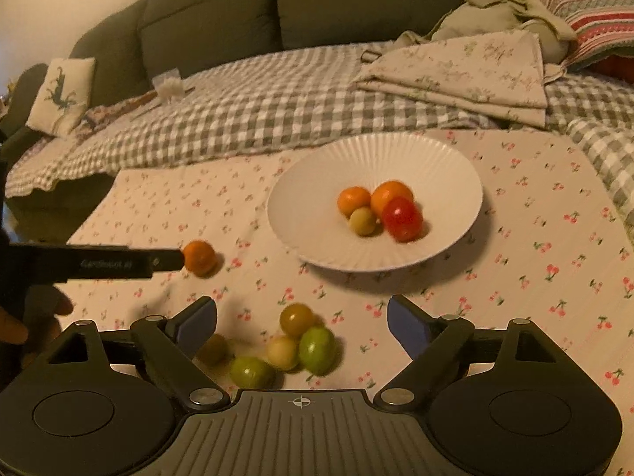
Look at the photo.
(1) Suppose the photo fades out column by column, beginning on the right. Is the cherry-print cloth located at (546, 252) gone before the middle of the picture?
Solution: yes
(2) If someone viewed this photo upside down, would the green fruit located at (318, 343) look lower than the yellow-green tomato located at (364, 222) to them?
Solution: no
